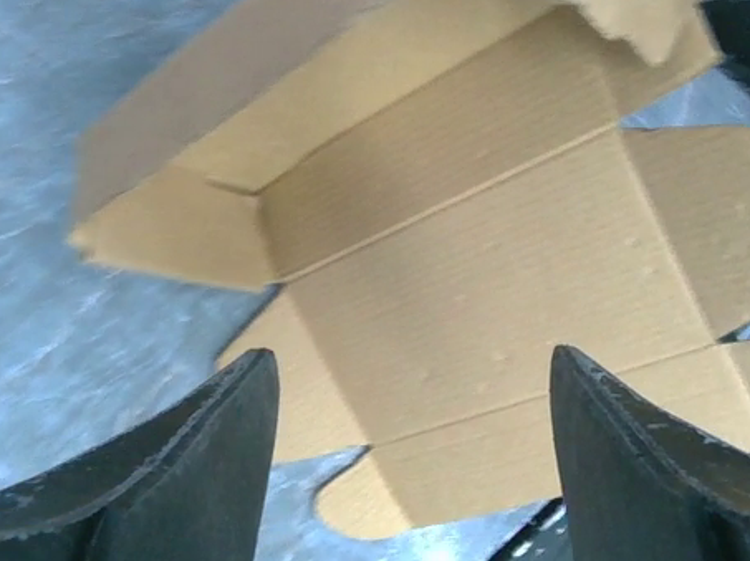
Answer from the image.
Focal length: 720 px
What's the approach-axis offset to the box seen at (371,153) from the fingertips?
Answer: 15.2 cm
Where is the box seen at (371,153) left-right relative to the gripper fingers, and how far?
Answer: left 1.8 cm
